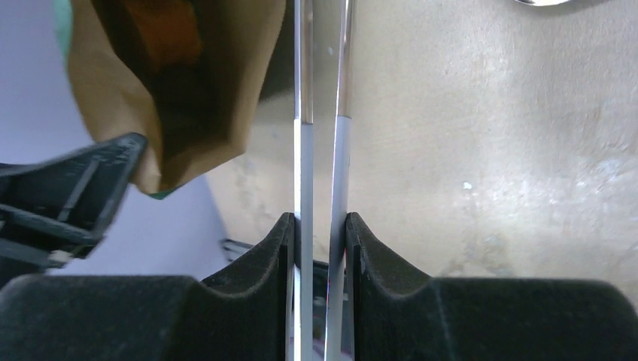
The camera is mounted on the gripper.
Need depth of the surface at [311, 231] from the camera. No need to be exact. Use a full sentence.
The surface at [311, 231] lies at roughly 13 centimeters from the camera.
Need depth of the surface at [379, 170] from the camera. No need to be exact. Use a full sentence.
The surface at [379, 170] lies at roughly 29 centimeters from the camera.
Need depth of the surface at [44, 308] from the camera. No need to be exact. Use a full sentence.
The surface at [44, 308] lies at roughly 3 centimeters from the camera.
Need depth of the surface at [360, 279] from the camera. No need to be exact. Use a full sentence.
The surface at [360, 279] lies at roughly 9 centimeters from the camera.
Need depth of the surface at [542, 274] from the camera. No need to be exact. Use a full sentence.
The surface at [542, 274] lies at roughly 21 centimeters from the camera.
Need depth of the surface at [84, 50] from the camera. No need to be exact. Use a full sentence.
The surface at [84, 50] lies at roughly 23 centimeters from the camera.
